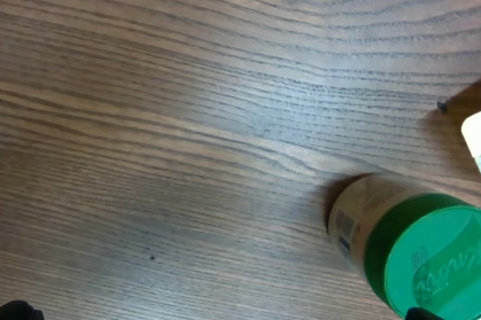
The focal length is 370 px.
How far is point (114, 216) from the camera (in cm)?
25.2
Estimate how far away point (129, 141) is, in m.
0.241
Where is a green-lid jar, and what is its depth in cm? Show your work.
Position in the image: (428, 247)
Endpoints: (395, 311), (442, 194)
Apparent span = sqrt((442 - 395)**2 + (311 - 194)**2) = 126 px
Physical span ~ 6.2 cm
Depth = focal length * physical span / apparent span = 370 * 6.2 / 126 = 18.2 cm
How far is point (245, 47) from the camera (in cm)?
23.2
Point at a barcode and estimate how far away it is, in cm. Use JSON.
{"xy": [344, 224], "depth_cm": 22.7}
